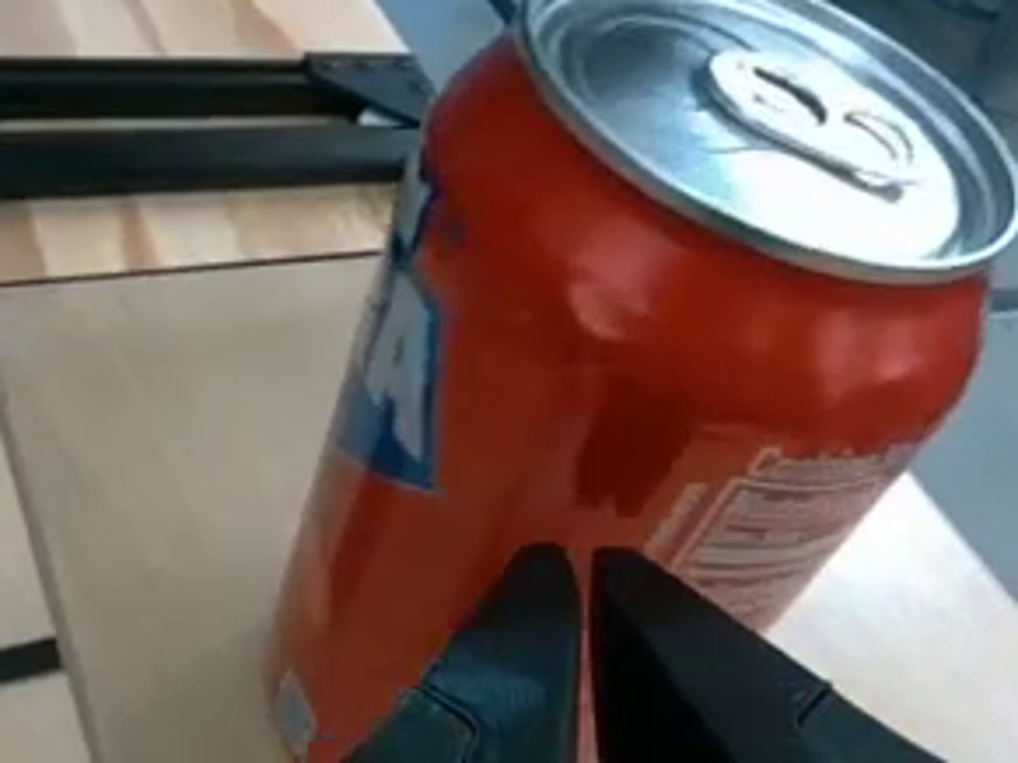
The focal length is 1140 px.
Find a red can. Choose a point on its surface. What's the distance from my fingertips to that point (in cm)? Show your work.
Where the fingertips would meet: at (607, 604), depth ≈ 10.9 cm
Red can: at (708, 211), depth ≈ 10.8 cm
Forward = object depth - fingertip depth = 10.8 - 10.9 = -0.1 cm
Right of the fingertips ≈ 1.0 cm
Down from the fingertips ≈ -3.7 cm
Straight-line distance = √(forward² + right² + down²) = √((-0.1)² + 1.0² + (-3.7)²) = 3.8 cm
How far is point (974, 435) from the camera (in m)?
1.998
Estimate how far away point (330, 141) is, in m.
0.533
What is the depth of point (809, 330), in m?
0.112
